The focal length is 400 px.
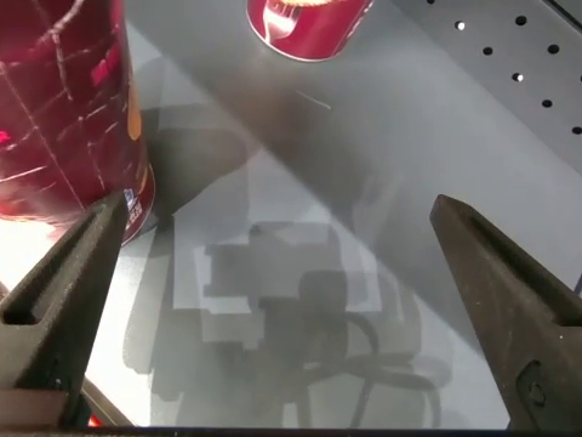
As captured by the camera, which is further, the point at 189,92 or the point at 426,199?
the point at 426,199

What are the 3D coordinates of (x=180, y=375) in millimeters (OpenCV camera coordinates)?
(-48, 67, 167)

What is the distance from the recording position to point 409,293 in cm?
21.8

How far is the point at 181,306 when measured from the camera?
0.18 metres

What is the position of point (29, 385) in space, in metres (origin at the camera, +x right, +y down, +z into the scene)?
(-0.043, 0.027, 0.061)

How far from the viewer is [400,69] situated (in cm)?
27.6

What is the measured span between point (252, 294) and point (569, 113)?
222mm

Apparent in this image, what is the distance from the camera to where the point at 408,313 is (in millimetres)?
214

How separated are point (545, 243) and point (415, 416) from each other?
0.14 meters

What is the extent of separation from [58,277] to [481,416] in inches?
8.28

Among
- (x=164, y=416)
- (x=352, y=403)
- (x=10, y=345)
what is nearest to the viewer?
(x=10, y=345)

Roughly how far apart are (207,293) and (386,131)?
0.15 m

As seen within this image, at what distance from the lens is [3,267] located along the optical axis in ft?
0.51

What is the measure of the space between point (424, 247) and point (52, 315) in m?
0.20

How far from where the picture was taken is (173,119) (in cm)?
20.7

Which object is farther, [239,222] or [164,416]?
[239,222]

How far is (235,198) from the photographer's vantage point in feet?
0.67

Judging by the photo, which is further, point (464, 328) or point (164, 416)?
point (464, 328)

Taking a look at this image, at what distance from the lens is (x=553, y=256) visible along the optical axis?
26.2 cm

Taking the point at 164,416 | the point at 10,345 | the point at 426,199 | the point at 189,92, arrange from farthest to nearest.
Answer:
the point at 426,199
the point at 189,92
the point at 164,416
the point at 10,345

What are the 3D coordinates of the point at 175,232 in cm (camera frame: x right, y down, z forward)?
(-5.6, 0.7, 18.8)

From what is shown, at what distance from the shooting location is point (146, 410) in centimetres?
15.9

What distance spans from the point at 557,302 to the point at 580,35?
0.21m
